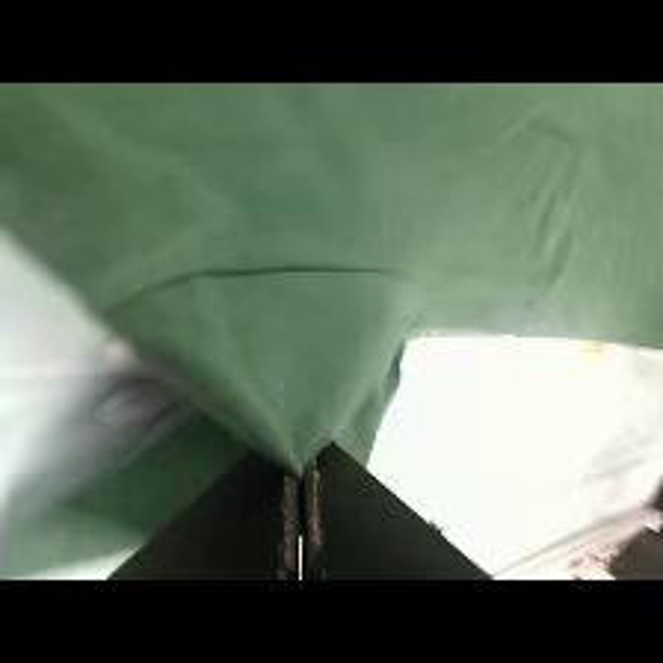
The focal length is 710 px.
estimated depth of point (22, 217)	8in
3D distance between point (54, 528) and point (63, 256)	4in
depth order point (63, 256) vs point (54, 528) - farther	point (54, 528)
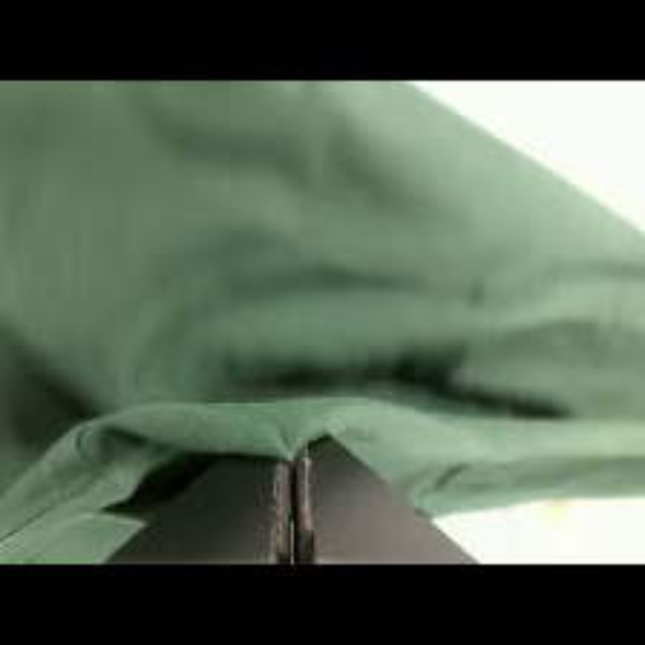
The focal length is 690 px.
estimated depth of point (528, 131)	13in
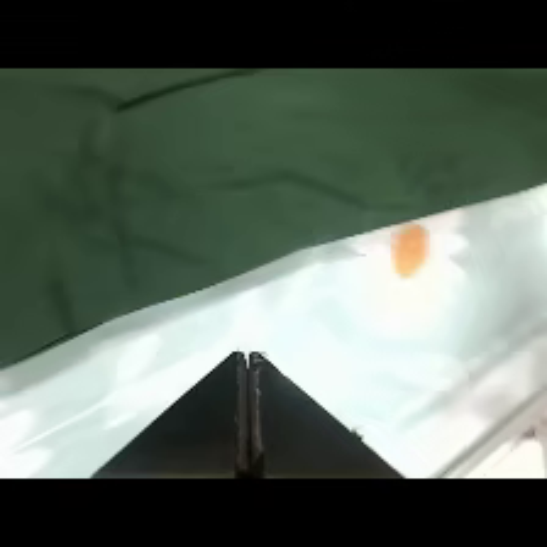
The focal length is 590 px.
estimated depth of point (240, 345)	13in
